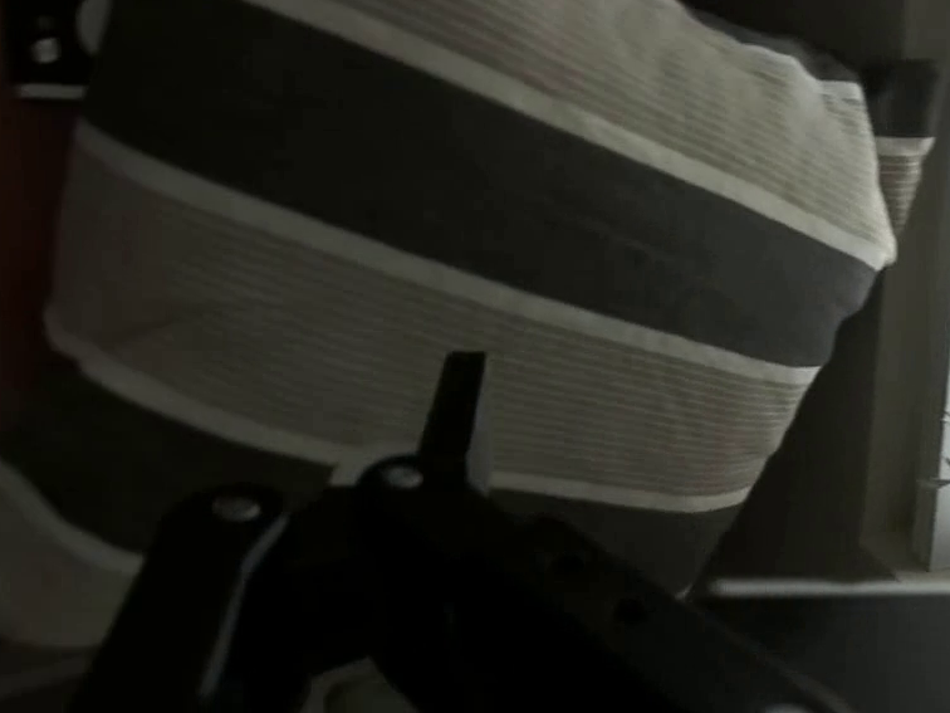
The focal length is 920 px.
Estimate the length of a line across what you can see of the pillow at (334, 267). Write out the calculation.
Real span ~ 34.0 cm
Edges: (67, 182), (795, 414)
Apparent span = sqrt((795 - 67)**2 + (414 - 182)**2) = 764 px
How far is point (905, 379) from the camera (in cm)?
60.5
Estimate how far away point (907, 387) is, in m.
0.607
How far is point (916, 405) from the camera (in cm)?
61.2
